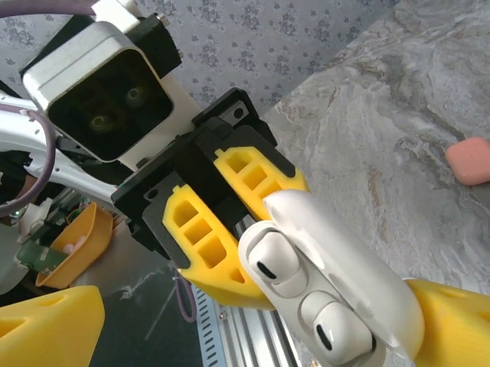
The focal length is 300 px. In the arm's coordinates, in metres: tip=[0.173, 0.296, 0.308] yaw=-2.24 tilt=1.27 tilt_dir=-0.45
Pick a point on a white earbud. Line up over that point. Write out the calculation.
White earbud: pixel (342, 336)
Spot straight below the gripper: (261, 303)
Gap right in the picture ≈ 0.023 m
Gap up in the picture ≈ -0.013 m
Picture right, in the arm's axes = (cos(yaw), sin(yaw)) = (cos(-2.24), sin(-2.24)) = (-0.620, -0.784)
Picture up, in the arm's axes = (-sin(yaw), cos(yaw)) = (0.784, -0.620)
Move = gap right · picture right + gap up · picture up = 0.023 · (-0.620, -0.784) + (-0.013) · (0.784, -0.620) = (-0.024, -0.010) m
New position = tip + move = (0.173, 0.296) + (-0.024, -0.010) = (0.149, 0.286) m
Distance to move = √((-0.024)² + (-0.010)²) = 0.026 m
Lined up to begin with (within 0.02 m)? 0.026 ≥ 0.02, so no
